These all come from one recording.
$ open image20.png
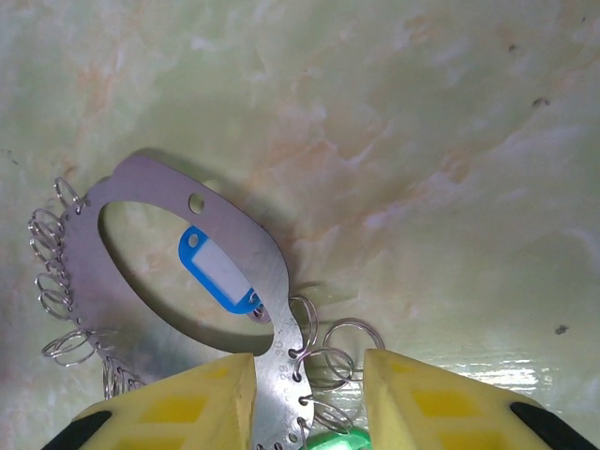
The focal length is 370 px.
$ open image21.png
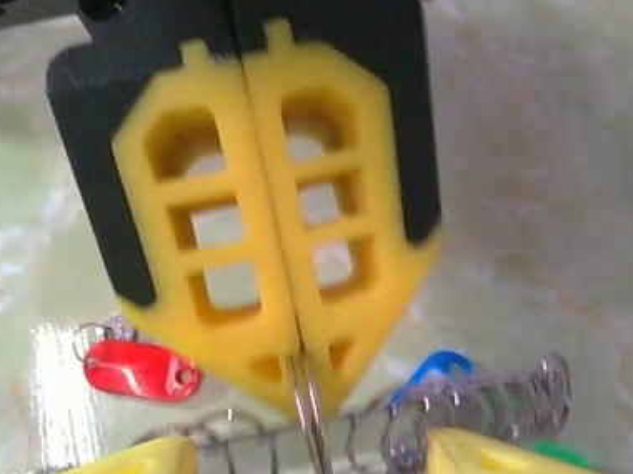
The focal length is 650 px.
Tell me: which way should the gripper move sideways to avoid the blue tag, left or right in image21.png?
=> Left
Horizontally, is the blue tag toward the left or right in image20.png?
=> Left
